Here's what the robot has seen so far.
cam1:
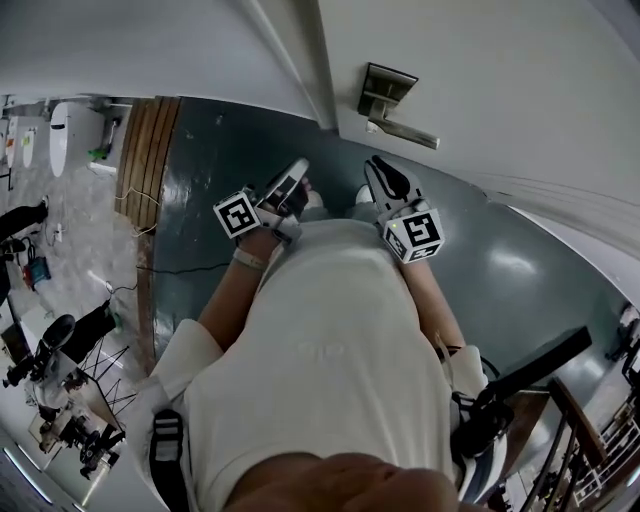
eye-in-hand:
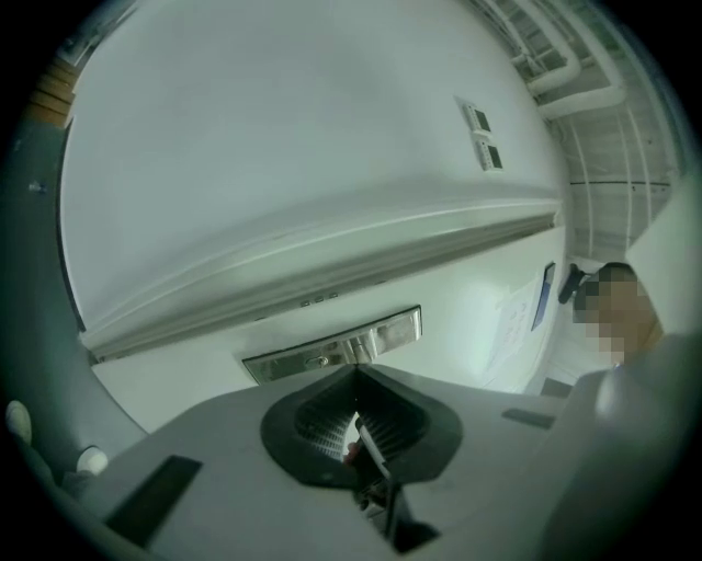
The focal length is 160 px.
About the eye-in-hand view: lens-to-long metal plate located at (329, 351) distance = 28.9 centimetres
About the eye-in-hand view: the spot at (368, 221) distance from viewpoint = 28.6 centimetres
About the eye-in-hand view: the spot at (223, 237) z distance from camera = 26.3 centimetres
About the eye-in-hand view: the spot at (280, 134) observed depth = 23.9 centimetres
